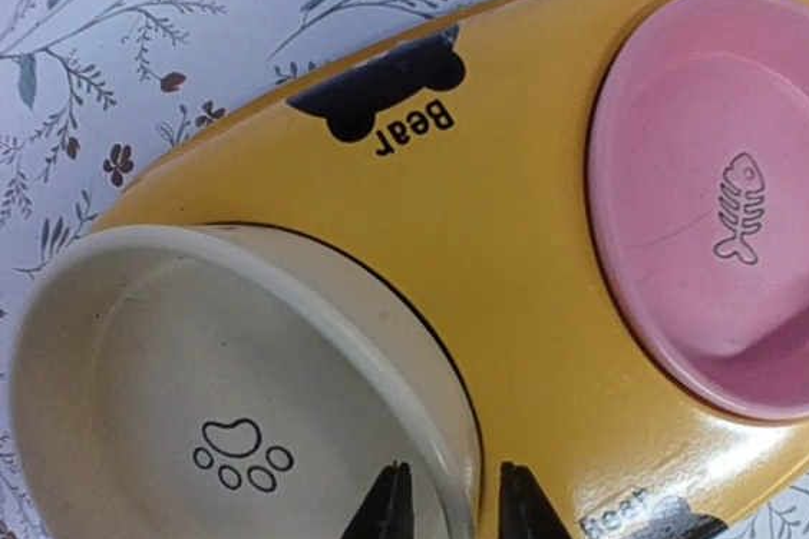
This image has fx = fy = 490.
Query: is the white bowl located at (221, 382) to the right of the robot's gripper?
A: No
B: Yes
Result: A
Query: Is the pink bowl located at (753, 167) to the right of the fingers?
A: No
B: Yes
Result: B
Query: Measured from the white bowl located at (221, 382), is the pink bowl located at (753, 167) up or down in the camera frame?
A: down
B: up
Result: B
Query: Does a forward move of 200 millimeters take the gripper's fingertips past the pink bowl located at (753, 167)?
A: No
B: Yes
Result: B
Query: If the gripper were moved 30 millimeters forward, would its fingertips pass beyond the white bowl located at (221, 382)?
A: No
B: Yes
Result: B
